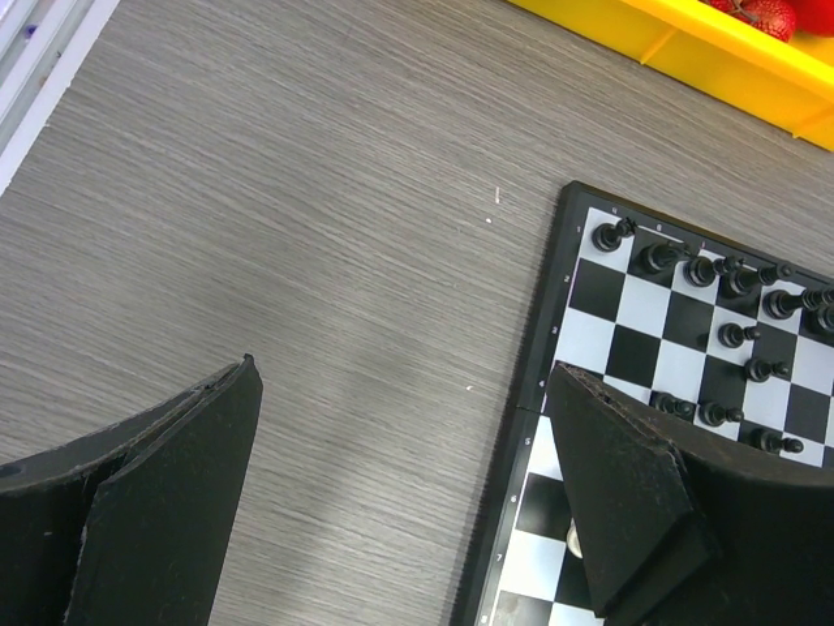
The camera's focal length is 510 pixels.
right or left: to end up in the horizontal centre of the frame, which way does the square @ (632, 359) move? Left
Is moving left what the board @ (641, 329) must do to come in line with the stationary gripper? (yes/no) Yes
If the gripper moves 5 cm straight forward, do its fingertips undershoot the position level with the board @ (641, 329)? (yes/no) Yes
Does 5 cm of forward motion undershoot the square, in terms of where the gripper's fingertips end up? (yes/no) Yes
